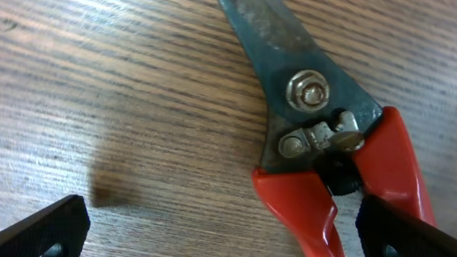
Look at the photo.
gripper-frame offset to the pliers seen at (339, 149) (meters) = right: 0.038 / up: 0.019 / forward: 0.007
